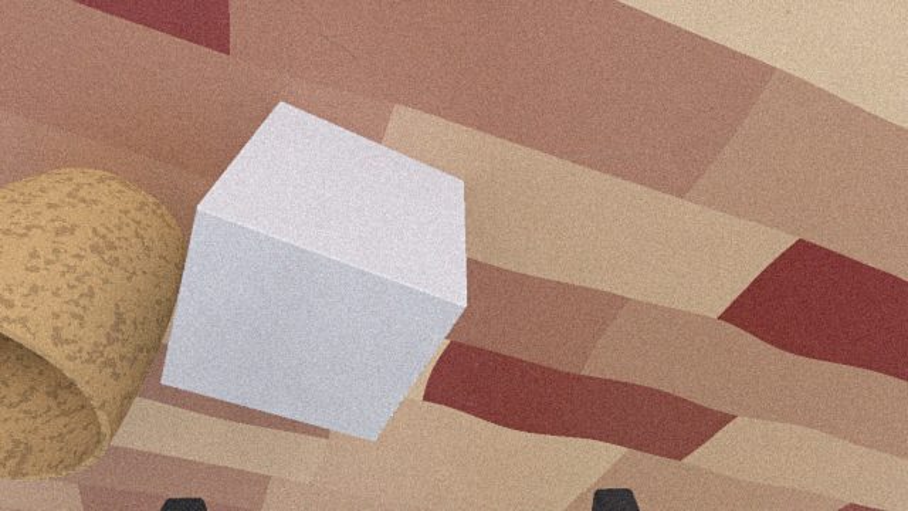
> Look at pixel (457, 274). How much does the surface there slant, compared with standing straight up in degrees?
0
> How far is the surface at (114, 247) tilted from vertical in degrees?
8
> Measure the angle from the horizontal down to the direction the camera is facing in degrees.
53
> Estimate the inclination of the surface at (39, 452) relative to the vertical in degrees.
1
